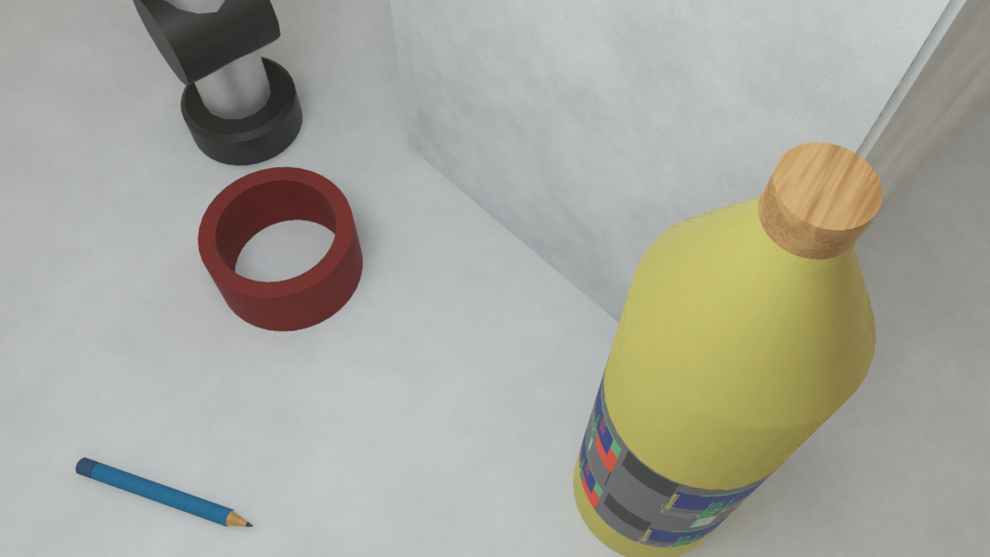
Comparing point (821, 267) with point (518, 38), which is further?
point (518, 38)

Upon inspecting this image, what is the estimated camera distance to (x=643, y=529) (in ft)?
1.416

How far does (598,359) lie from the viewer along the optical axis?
55.1 centimetres

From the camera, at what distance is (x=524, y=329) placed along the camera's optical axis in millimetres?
560

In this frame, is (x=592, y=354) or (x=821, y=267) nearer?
(x=821, y=267)

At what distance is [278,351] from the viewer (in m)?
0.551

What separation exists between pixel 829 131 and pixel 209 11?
14.71 inches

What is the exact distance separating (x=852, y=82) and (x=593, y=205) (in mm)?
202

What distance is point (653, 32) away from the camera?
358mm

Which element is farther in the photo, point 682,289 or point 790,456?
point 790,456

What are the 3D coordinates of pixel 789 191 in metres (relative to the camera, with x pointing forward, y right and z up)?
(0.238, 0.082, 0.024)

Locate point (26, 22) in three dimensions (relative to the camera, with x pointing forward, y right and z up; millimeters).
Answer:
(690, -379, 207)

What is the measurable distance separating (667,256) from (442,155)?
325 mm

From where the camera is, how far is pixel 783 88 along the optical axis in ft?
1.069

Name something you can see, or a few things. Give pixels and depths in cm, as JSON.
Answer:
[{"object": "bottle", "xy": [729, 354], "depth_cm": 27.5}]

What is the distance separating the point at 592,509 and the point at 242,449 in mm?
215

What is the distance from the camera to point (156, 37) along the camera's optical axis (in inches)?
21.31

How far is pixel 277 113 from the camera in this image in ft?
1.975
